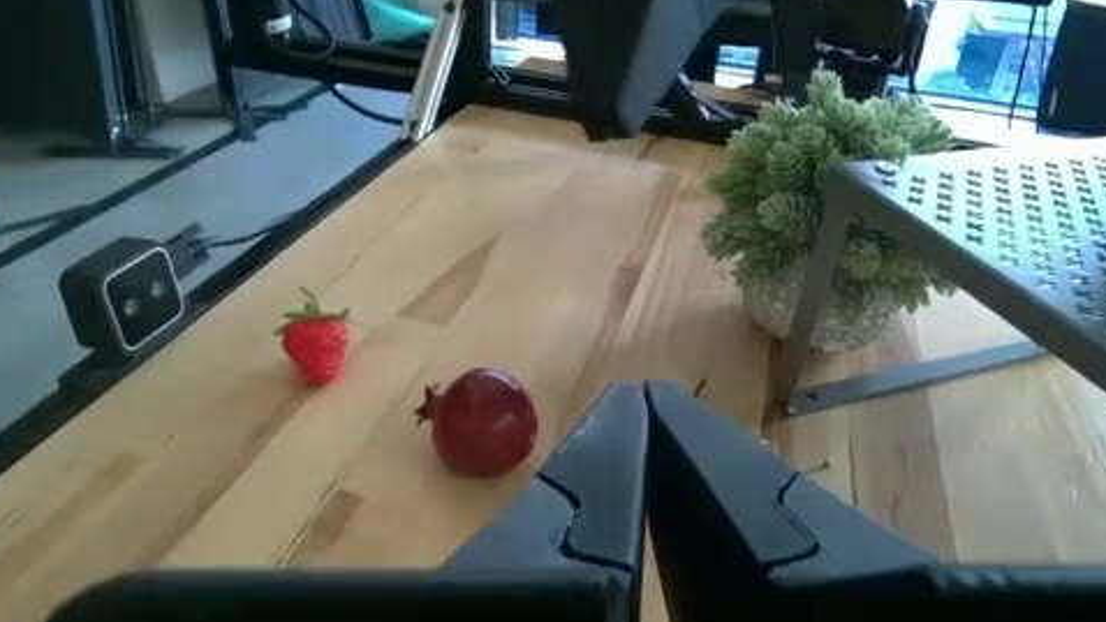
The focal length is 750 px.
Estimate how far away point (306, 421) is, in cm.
35.5
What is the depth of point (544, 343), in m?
0.422
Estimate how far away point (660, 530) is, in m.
0.090
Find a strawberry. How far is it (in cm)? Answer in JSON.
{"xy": [318, 331], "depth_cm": 37.5}
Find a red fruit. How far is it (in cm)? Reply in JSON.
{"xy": [482, 412], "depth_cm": 32.2}
